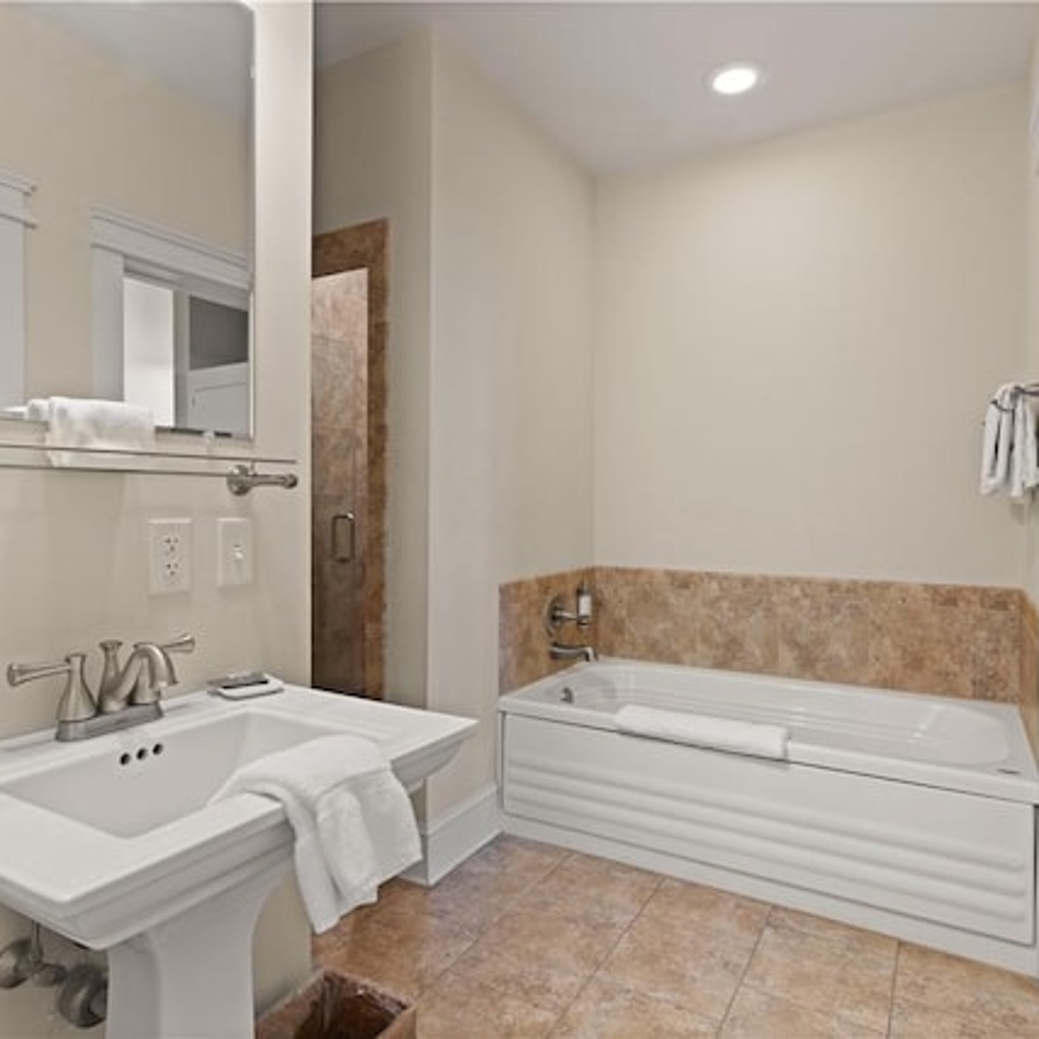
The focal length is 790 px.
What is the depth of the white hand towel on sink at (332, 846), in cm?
107.9
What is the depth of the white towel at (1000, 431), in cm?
234.2
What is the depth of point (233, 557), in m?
1.590
